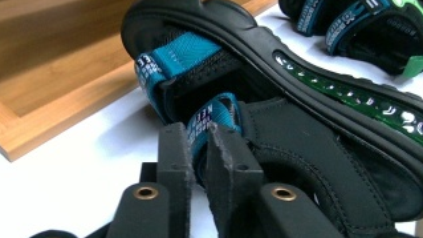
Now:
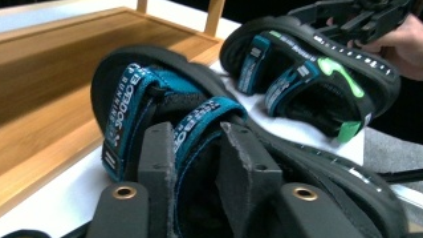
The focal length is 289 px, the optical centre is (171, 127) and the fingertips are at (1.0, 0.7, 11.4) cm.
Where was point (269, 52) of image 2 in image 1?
out of view
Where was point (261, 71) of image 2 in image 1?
[324, 7]
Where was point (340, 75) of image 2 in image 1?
[413, 7]
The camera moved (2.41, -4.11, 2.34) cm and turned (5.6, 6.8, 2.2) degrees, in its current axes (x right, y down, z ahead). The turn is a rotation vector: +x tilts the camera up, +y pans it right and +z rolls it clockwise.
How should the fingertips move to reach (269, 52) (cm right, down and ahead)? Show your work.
Same point in image 1: out of view, so can't triangulate
Estimated depth ≈ 30.1 cm
Right of the camera = (x − centre x) × depth / focal length = (269 − 171) × 30.1 / 289 = 10.2 cm
Down from the camera = (y − centre y) × depth / focal length = (52 − 127) × 30.1 / 289 = -7.8 cm
From the fingertips = (right, down, depth) − fingertips = (10.2, -7.8, 30.1) − (1.0, 0.7, 11.4) = (9.2, -8.5, 18.7) cm
Between the fingers? no
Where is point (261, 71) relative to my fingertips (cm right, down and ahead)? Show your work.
Same point in image 1: (324, 7)
Lens distortion: small
Without the rotation = (324, 7) rotated by (-5.6, -6.8, -2.2) degrees = (274, 39)
Parallax in y = 39 − 71 = -32 px
Pixels from centre = 39 − 127 = -88 px
Depth = (focal length × move down − pixels from centre × move ahead) / parallax = (289 × (-4.11) − (-88) × 2.34) / (-32) = (-1187.79 − (-205.92)) / (-32) = -981.87 / (-32) = 30.7 cm
Right of the camera ≈ 9.7 cm
Down from the camera ≈ -6.1 cm
From the fingertips = (right, down, depth) − fingertips = (9.7, -6.1, 30.7) − (1.0, 0.7, 11.4) = (8.7, -6.8, 19.3) cm
Between the fingers? no
